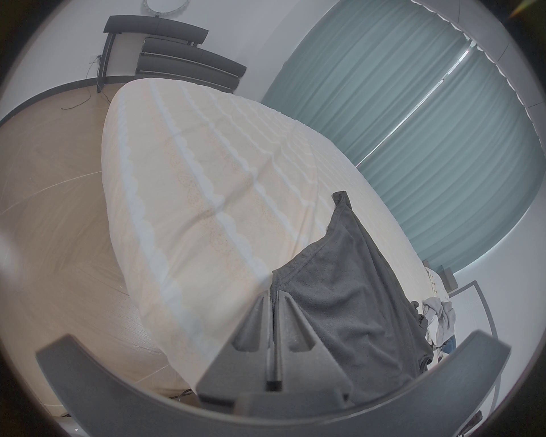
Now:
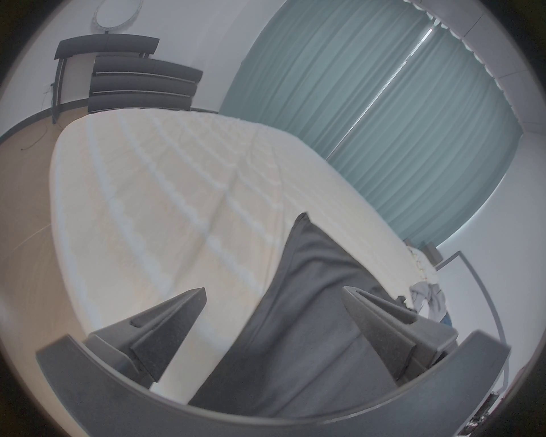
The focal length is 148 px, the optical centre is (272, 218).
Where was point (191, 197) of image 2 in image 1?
[243, 152]
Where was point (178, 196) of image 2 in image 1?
[232, 149]
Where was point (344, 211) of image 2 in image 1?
[369, 210]
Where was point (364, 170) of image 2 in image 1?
[392, 182]
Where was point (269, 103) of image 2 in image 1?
[306, 106]
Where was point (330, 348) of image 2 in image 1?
[351, 311]
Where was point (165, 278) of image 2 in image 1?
[215, 198]
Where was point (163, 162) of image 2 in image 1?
[220, 124]
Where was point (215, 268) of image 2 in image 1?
[259, 205]
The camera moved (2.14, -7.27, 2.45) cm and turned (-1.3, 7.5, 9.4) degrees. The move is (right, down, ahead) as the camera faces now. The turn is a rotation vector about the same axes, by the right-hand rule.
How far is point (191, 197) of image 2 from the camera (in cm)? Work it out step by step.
In image 1: (243, 152)
Lens distortion: too large to triangulate
Depth ~ 19.7 cm
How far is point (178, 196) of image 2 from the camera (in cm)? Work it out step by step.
In image 1: (232, 149)
Lens distortion: too large to triangulate
Depth ~ 18.5 cm
